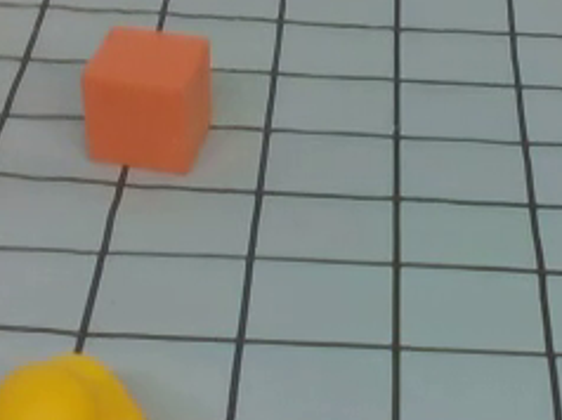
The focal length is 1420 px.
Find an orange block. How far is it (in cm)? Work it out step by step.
Pixel: (147, 86)
Edges: (146, 31), (146, 168)
Span in pixels = 168 − 31 = 137 px
Physical span ≈ 4.9 cm
Depth = focal length × physical span ÷ span in pixels = 1420 × 4.9 ÷ 137 = 50.8 cm
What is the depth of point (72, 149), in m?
0.520
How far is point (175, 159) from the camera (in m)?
0.512
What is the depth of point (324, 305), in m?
0.463
